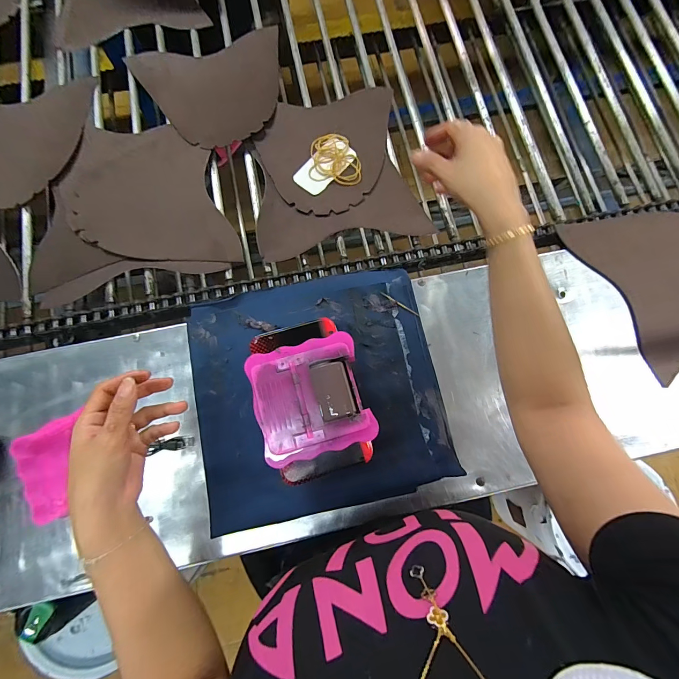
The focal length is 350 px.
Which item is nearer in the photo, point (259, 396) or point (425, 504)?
point (259, 396)

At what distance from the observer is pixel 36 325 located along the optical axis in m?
0.490

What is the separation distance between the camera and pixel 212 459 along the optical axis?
1.408 feet

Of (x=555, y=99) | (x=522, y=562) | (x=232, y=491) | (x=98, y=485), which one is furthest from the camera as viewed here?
(x=555, y=99)

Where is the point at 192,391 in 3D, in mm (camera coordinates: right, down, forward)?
(-192, 69, 455)

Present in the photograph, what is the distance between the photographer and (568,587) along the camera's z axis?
0.671ft

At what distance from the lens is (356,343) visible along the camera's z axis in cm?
46.3

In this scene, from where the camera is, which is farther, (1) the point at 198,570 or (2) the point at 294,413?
(1) the point at 198,570

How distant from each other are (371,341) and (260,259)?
205mm

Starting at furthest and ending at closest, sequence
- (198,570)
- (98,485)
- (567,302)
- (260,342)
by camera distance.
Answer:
(198,570) > (567,302) > (260,342) > (98,485)

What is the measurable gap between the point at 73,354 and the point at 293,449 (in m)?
0.352

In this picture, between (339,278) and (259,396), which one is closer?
(259,396)

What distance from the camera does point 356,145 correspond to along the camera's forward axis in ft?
1.819

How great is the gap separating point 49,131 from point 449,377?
0.752 m

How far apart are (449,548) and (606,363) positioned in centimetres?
38.9

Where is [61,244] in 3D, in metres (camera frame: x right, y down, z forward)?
(-0.403, -0.137, 0.502)

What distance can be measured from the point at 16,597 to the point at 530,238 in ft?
2.218

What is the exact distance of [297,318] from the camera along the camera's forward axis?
468 mm

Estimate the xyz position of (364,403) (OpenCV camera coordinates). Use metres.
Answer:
(0.032, 0.082, 0.442)

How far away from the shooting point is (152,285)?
1.645ft

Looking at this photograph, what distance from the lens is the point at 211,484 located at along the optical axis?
423mm

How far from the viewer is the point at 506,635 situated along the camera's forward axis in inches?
7.38

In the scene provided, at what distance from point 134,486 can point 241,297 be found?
25.3 cm
